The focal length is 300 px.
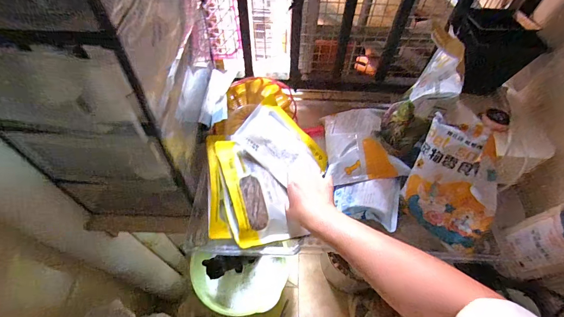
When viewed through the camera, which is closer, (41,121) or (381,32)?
(41,121)

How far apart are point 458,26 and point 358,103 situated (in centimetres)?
28.1

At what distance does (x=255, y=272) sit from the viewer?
1.28m

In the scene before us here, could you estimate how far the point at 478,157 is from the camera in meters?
0.48

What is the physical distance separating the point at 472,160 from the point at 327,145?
0.922 ft

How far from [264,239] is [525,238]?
414 millimetres

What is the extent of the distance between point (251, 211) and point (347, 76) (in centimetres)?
44.3

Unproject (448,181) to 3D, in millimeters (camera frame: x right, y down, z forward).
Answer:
(286, 40, 519)

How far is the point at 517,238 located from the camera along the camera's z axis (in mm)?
480

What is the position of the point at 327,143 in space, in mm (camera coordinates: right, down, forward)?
(103, -33, 678)

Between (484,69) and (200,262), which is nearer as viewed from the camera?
(484,69)

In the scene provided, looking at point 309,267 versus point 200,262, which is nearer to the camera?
point 200,262

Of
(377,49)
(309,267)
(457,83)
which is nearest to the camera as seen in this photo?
(457,83)

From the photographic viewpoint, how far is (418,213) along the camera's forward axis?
22.12 inches

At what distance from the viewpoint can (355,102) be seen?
80.5 cm

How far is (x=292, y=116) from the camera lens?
0.69m

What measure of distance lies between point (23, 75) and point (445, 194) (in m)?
0.64

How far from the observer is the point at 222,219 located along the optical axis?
547 millimetres

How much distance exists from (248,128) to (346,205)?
9.52 inches

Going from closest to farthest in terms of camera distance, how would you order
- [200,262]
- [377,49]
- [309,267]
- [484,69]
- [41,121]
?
1. [41,121]
2. [484,69]
3. [377,49]
4. [200,262]
5. [309,267]

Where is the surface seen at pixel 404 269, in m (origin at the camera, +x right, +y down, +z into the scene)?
(0.148, 0.134, 0.362)

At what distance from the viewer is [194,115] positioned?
57.8cm

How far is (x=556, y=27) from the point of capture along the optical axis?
0.54 metres
